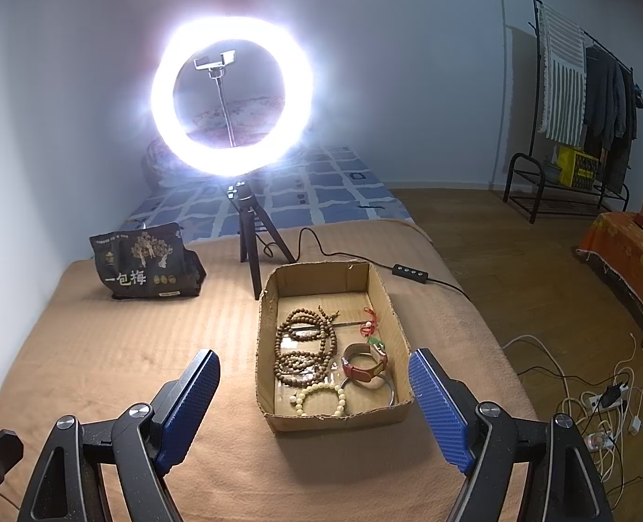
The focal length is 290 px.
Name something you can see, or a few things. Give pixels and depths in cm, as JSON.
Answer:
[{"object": "cardboard box", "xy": [269, 325], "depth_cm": 40.0}]

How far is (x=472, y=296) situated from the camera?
37.65 inches

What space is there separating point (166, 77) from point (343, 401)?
537mm

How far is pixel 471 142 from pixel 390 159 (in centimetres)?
62.2

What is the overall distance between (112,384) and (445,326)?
21.57 inches

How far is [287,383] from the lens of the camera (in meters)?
0.34

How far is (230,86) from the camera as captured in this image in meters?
1.26

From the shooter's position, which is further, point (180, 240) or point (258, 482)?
point (180, 240)

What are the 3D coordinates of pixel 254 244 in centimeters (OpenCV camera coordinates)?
(-11.7, -3.0, 49.4)

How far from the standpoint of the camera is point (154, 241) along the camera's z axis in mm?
459

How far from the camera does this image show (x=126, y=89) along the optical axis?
85.5 centimetres

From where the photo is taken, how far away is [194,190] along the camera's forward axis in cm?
107.7

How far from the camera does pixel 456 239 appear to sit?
4.249 ft

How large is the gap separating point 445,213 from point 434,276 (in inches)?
45.73

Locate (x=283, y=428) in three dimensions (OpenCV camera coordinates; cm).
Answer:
(-4.1, 18.5, 27.5)

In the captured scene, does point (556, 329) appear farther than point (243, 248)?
Yes

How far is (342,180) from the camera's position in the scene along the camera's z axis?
1066mm
